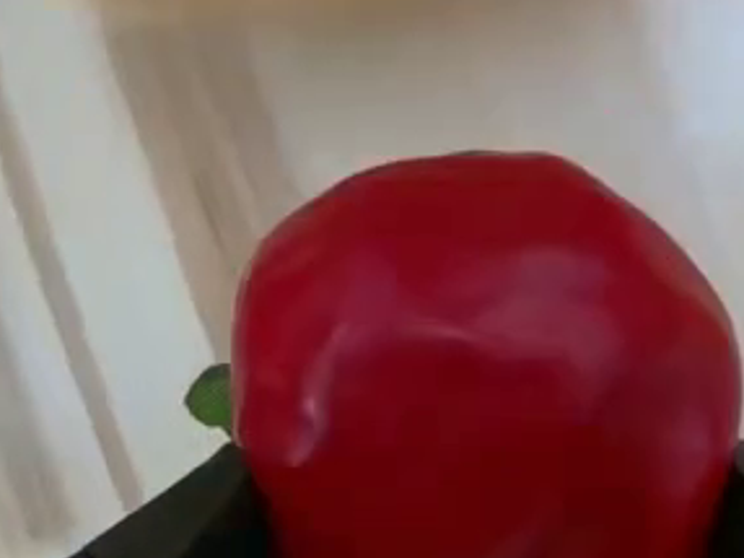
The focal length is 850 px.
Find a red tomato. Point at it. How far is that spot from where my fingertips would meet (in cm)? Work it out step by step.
Where the fingertips would meet: pixel (489, 483), depth ≈ 10.9 cm
Red tomato: pixel (473, 408), depth ≈ 8.6 cm
Forward = object depth - fingertip depth = 8.6 - 10.9 = -2.3 cm
Right of the fingertips ≈ -0.4 cm
Down from the fingertips ≈ -1.1 cm
Straight-line distance = √(forward² + right² + down²) = √((-2.3)² + (-0.4)² + (-1.1)²) = 2.6 cm
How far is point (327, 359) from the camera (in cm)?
8.7
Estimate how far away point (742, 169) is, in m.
0.199
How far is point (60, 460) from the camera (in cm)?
24.9
